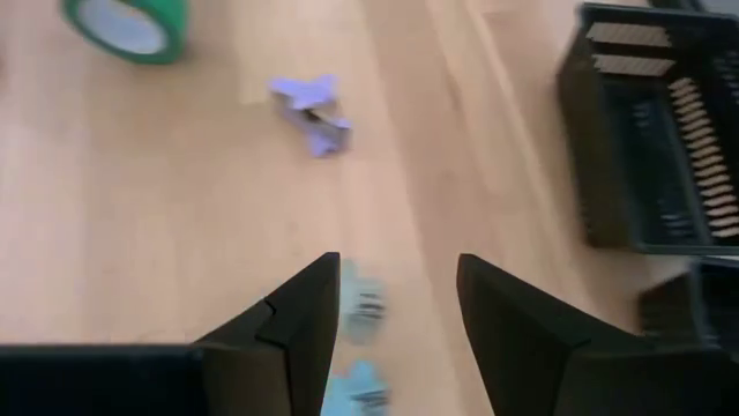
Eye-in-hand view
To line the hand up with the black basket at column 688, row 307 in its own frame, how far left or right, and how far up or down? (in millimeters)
144 millimeters to the right and 52 millimeters down

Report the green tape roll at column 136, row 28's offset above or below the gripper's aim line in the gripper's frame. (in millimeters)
79 millimeters up

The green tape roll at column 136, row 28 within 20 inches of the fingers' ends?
yep

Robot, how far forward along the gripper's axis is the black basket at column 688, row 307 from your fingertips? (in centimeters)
5.5 centimeters

